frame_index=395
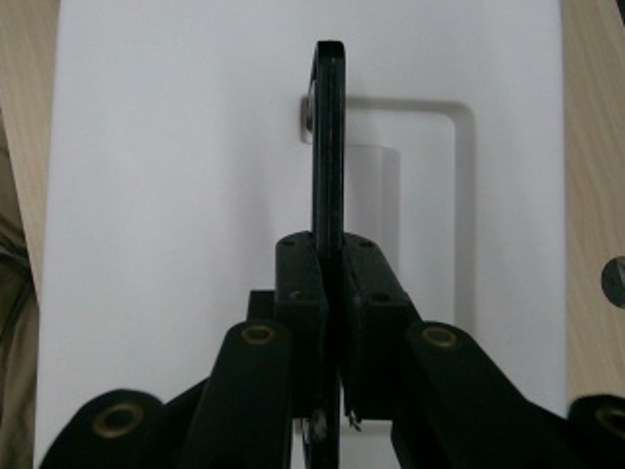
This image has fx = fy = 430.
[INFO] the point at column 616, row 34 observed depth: 18 inches
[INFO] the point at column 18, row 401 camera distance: 15 inches
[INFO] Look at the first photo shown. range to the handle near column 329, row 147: 3 inches
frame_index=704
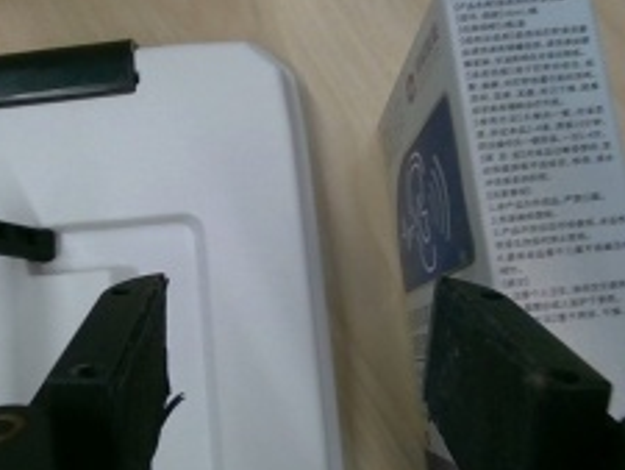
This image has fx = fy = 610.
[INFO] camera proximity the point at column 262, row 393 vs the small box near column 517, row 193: The small box near column 517, row 193
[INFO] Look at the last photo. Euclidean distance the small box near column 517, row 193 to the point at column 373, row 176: 4 inches
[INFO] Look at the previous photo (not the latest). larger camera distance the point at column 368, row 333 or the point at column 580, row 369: The point at column 580, row 369
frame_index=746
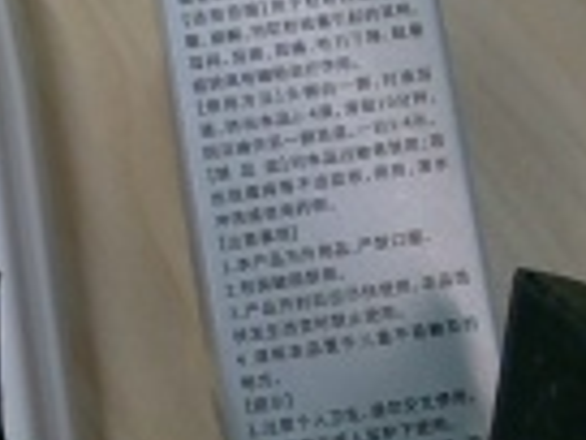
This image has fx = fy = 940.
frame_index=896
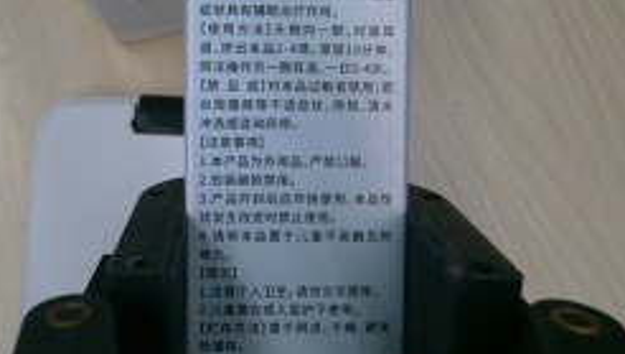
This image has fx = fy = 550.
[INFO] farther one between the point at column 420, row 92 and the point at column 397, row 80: The point at column 420, row 92
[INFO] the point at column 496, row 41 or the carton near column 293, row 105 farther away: The point at column 496, row 41
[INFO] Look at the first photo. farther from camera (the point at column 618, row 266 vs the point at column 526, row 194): The point at column 618, row 266
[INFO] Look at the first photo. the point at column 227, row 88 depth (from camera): 5 inches
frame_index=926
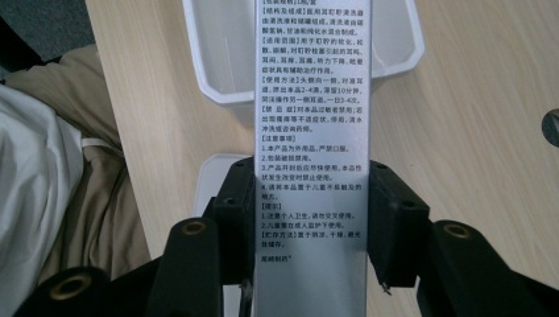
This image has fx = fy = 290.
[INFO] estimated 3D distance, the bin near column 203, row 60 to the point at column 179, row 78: 6 inches
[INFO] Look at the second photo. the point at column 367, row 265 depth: 9 inches
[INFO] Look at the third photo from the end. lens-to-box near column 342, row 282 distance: 5 inches
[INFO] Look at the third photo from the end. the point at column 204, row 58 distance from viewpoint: 5 inches
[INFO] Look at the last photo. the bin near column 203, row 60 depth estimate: 9 inches
